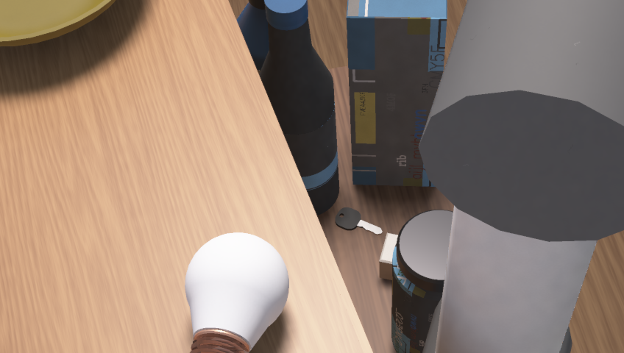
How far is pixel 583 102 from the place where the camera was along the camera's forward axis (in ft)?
1.09

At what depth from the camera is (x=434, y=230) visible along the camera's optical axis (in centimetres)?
73.9

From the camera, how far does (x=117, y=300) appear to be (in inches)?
20.24

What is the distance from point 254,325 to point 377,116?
0.41 metres

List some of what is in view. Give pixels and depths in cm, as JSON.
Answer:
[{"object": "box", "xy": [392, 85], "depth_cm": 82.4}, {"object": "bottle", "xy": [302, 99], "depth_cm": 79.9}]

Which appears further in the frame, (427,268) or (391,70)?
(391,70)

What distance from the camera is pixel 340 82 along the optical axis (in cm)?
100.4

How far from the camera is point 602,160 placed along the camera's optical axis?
1.155 ft

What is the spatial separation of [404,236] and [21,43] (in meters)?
0.29

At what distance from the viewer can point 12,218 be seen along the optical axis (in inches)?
21.48

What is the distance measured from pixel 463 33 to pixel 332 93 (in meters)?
0.44

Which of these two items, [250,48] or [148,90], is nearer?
[148,90]

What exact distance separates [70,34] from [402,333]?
0.33 meters

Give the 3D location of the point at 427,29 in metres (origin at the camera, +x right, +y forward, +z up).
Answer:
(0.083, 0.772, 0.106)

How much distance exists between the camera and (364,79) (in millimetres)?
821

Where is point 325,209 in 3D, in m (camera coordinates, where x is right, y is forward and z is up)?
(0.012, 0.918, -0.029)

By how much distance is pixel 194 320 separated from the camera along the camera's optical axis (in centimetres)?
47.0

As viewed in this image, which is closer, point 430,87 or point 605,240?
point 430,87
